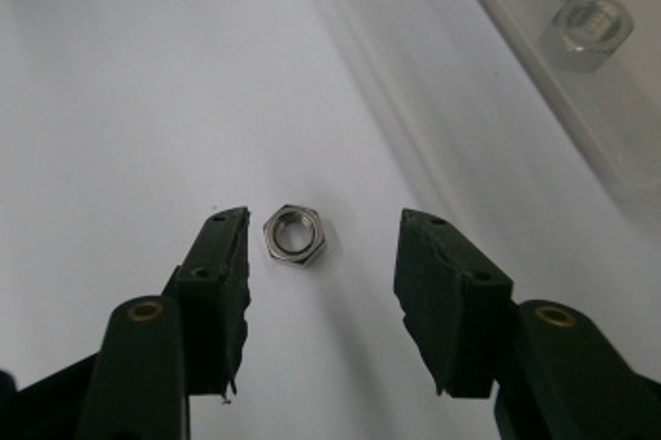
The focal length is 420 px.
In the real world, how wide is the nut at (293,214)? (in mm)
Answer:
It measures about 22mm.
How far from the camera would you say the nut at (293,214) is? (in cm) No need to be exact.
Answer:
Its depth is about 16cm.
